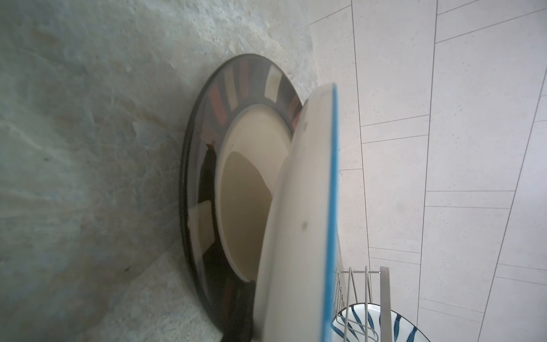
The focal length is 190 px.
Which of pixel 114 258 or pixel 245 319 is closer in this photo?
pixel 245 319

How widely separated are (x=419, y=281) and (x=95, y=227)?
72.5cm

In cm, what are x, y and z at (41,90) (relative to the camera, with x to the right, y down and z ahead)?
(-8.4, -3.3, 7.2)

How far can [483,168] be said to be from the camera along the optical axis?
369 mm

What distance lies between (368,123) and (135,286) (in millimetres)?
475

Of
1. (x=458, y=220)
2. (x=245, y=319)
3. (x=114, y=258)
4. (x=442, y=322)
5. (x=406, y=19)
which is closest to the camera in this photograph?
(x=245, y=319)

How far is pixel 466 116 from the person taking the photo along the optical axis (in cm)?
34.9

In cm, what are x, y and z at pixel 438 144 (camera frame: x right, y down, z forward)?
(35.3, -7.2, 38.5)

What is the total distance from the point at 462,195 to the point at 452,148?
0.102 meters

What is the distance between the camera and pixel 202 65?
13.5 cm

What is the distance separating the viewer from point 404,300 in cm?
58.5

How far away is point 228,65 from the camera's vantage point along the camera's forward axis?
119 mm

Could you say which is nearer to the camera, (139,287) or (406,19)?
(139,287)

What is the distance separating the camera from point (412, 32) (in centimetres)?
33.4

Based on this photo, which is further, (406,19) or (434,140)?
(434,140)

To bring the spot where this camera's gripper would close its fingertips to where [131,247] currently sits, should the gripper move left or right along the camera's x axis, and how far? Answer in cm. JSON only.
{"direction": "left", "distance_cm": 6.5}

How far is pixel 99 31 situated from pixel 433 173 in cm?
54.9

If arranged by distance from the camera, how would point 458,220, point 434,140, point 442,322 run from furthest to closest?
point 442,322, point 458,220, point 434,140

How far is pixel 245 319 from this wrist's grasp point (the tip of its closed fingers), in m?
0.028

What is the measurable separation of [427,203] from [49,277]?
591mm

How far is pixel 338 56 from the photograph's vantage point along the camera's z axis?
15.56 inches

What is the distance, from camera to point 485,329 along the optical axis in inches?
19.82

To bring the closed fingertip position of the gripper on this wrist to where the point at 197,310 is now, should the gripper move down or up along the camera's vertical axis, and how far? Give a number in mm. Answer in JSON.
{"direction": "down", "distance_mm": 29}

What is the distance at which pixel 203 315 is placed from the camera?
0.132 meters

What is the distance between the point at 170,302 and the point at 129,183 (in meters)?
0.068

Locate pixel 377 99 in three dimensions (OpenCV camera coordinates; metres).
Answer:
(0.237, -0.161, 0.398)

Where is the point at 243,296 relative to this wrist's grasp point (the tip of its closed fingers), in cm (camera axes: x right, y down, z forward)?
(-0.9, 0.1, 0.0)
